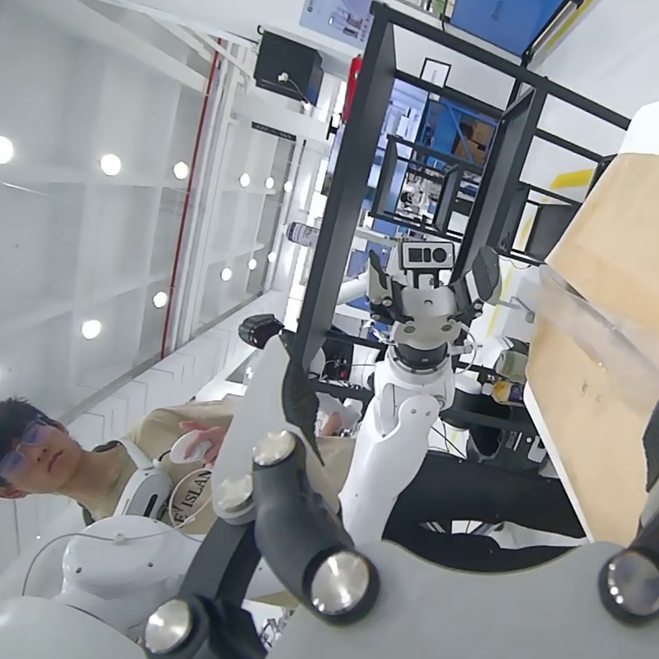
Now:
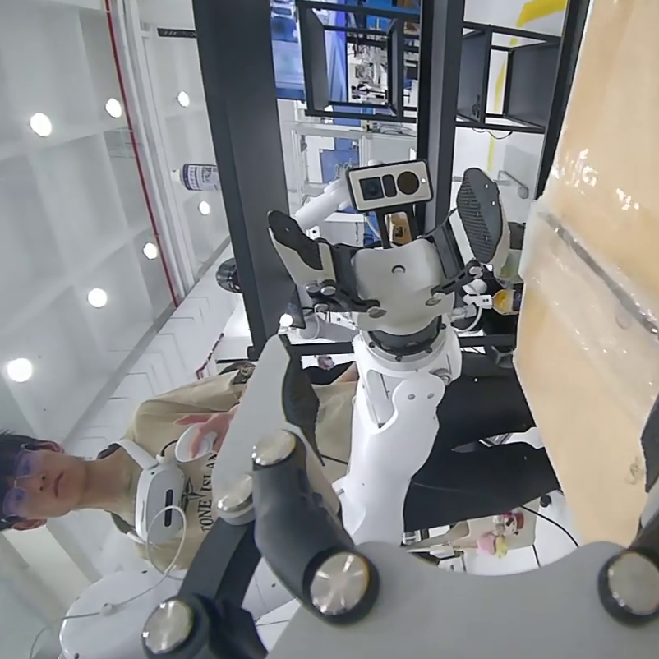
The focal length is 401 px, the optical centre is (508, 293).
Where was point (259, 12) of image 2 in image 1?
[374, 137]
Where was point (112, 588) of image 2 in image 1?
[124, 526]
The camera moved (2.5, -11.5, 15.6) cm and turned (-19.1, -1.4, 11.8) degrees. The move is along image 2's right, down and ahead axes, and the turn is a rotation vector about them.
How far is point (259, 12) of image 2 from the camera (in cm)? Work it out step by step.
In image 1: (374, 137)
Lens distortion: too large to triangulate
Estimated depth ≈ 64.4 cm
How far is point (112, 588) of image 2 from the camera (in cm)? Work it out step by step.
In image 1: (124, 526)
Lens distortion: too large to triangulate
Estimated depth ≈ 39.5 cm
